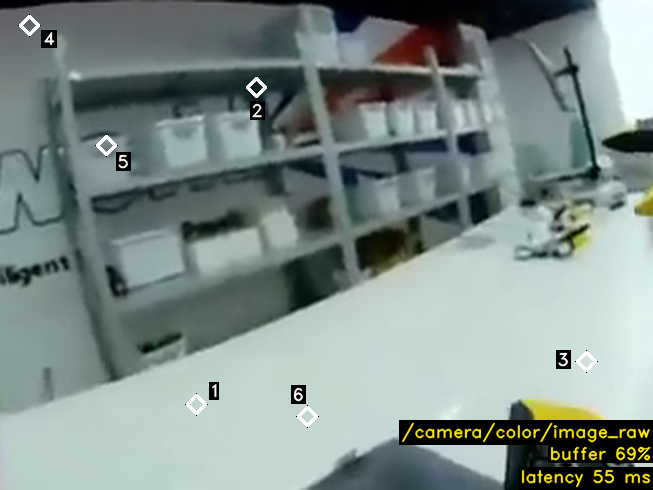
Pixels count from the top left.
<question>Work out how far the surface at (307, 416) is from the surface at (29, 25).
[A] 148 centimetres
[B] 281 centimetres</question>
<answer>[B]</answer>
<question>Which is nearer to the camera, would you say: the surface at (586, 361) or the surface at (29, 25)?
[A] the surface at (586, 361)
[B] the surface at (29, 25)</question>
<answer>[A]</answer>
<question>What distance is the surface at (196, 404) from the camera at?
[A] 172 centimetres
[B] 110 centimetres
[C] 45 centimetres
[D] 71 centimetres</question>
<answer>[D]</answer>
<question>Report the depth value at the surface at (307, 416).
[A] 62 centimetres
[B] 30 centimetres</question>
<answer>[A]</answer>
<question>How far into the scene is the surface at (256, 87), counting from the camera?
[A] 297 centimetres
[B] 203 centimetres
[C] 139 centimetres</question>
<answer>[A]</answer>
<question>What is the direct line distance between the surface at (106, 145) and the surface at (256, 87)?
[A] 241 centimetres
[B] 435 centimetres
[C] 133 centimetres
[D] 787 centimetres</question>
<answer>[C]</answer>
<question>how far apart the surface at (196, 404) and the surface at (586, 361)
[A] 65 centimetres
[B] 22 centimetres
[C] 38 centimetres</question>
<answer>[A]</answer>
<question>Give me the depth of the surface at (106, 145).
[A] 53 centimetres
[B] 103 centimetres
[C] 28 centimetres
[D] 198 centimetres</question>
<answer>[D]</answer>
